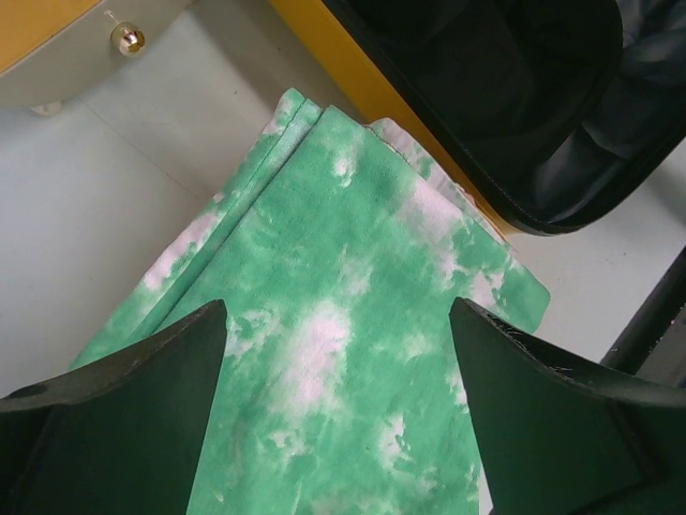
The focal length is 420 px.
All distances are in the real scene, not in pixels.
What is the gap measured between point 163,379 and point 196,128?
0.325m

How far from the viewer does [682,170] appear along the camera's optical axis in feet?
1.631

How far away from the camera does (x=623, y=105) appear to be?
1.278 feet

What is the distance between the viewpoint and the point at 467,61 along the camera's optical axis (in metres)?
0.378

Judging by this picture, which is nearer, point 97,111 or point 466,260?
point 466,260

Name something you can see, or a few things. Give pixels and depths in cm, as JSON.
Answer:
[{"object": "green-and-white cloth", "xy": [332, 322], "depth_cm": 25.5}]

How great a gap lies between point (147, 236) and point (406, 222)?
0.234 metres

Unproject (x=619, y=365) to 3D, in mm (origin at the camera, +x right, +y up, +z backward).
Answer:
(311, -117, -463)

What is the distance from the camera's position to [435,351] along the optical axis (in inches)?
10.92

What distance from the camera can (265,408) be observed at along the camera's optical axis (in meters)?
0.239

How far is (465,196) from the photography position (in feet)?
0.846

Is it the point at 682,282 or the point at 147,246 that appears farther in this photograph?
the point at 682,282

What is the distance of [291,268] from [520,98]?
28.5 centimetres

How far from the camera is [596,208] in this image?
31.5 centimetres

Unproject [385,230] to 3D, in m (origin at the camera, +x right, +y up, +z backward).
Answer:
(0.025, 0.018, -0.248)

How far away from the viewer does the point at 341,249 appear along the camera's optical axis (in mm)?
246

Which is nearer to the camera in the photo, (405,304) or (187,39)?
(405,304)

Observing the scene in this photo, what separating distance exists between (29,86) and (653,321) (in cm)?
63.1
